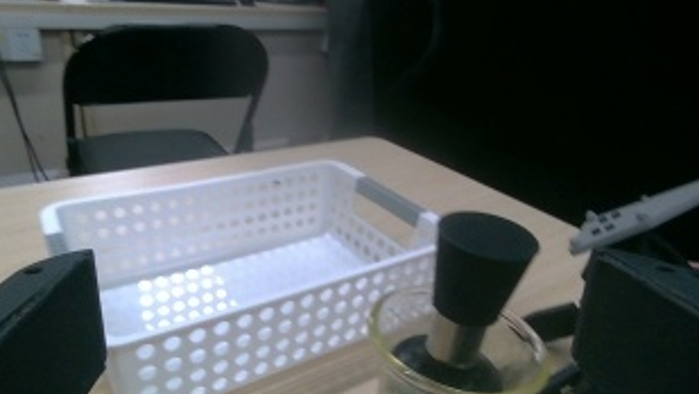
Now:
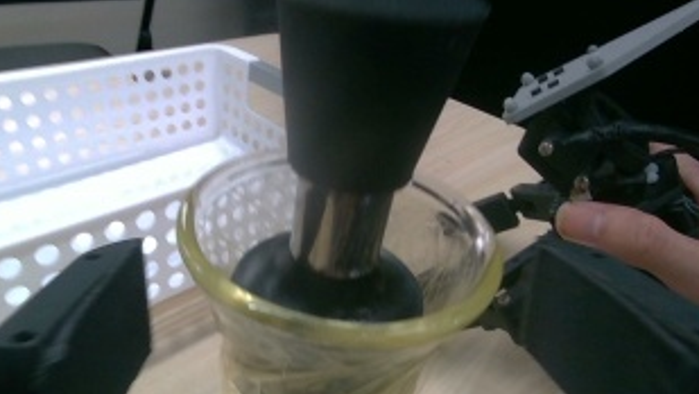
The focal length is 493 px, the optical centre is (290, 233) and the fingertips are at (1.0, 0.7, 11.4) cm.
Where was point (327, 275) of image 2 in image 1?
[447, 365]
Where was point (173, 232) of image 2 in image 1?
[303, 316]
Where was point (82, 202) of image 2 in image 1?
[219, 283]
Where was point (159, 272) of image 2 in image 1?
[288, 347]
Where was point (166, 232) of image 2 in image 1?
[299, 316]
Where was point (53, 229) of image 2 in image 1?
[228, 311]
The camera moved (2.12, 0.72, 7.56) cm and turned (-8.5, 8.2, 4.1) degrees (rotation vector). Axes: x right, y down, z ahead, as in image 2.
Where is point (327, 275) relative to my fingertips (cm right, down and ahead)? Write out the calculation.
Same point in image 1: (447, 365)
Lens distortion: small
Corrected for the turn = (447, 365) rotated by (8.5, -8.2, -4.1) degrees = (375, 278)
Parallax in x = 375 − 327 = 48 px
Pixels from centre = 375 − 290 = 85 px
Depth = (focal length × move right − pixels from centre × move ahead) / parallax = (493 × 2.12 − 85 × 7.56) / 48 = (1045.16 − 642.6) / 48 = 402.56 / 48 = 8.4 cm
Right of the camera = (x − centre x) × depth / focal length = (327 − 290) × 8.4 / 493 = 0.6 cm
Down from the camera = (y − centre y) × depth / focal length = (275 − 233) × 8.4 / 493 = 0.7 cm
Offset = (right, down, depth) − fingertips = (0.6, 0.7, 8.4) − (1.0, 0.7, 11.4) = (-0.4, 0.0, -3.0) cm
Between the fingers? maybe
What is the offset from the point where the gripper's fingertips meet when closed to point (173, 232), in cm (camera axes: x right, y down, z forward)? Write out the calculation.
Same point in image 1: (303, 316)
Lens distortion: small
Corrected for the turn = (303, 316) rotated by (8.5, -8.2, -4.1) degrees = (236, 244)
Parallax in x = 236 − 173 = 63 px
Pixels from centre = 236 − 290 = -54 px
Depth = (focal length × move right − pixels from centre × move ahead) / parallax = (493 × 2.12 − (-54) × 7.56) / 63 = (1045.16 − (-408.24)) / 63 = 1453.4 / 63 = 23.1 cm
Right of the camera = (x − centre x) × depth / focal length = (173 − 290) × 23.1 / 493 = -5.5 cm
Down from the camera = (y − centre y) × depth / focal length = (232 − 233) × 23.1 / 493 = 0.0 cm
Offset = (right, down, depth) − fingertips = (-5.5, 0.0, 23.1) − (1.0, 0.7, 11.4) = (-6.5, -0.7, 11.7) cm
Between the fingers? no
